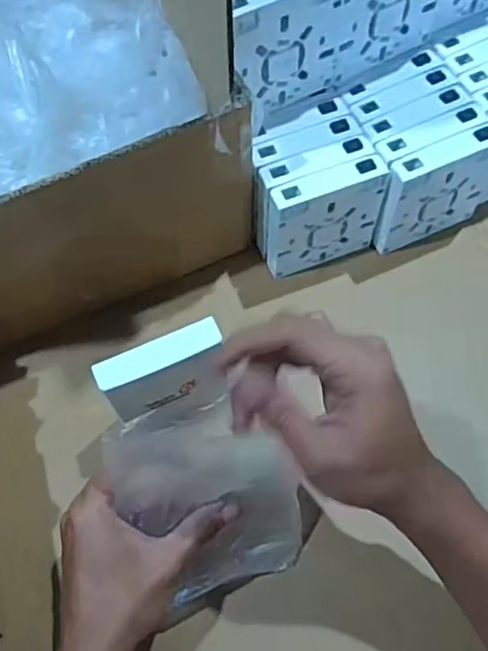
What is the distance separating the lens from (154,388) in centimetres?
38.9

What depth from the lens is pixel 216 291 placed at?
0.52 m

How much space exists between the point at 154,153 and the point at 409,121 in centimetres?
19.3

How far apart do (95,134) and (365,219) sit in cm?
21.5

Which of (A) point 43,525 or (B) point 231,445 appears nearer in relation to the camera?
(B) point 231,445

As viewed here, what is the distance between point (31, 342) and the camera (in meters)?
0.50

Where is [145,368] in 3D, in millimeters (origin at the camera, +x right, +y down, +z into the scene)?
(-64, 29, 390)

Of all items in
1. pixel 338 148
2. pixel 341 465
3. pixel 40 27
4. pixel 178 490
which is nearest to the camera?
pixel 341 465

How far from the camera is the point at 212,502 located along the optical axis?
373 millimetres

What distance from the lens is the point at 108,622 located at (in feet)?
1.05

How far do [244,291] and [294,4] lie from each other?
20.3 centimetres

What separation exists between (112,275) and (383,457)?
300mm

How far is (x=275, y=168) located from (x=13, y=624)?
0.37 meters

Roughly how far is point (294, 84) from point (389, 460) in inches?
12.03

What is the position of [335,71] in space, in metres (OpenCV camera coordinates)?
(0.067, -0.189, 0.496)

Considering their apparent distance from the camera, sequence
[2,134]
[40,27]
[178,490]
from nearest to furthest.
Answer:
[178,490]
[2,134]
[40,27]

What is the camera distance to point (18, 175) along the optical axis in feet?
1.36

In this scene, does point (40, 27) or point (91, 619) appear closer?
point (91, 619)

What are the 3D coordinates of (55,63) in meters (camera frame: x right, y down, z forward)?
(-0.154, -0.209, 0.511)

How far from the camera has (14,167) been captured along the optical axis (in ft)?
1.37

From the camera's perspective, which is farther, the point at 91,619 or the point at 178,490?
the point at 178,490

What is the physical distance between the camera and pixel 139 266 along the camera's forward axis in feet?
1.72

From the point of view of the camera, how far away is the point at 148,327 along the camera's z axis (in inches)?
19.91
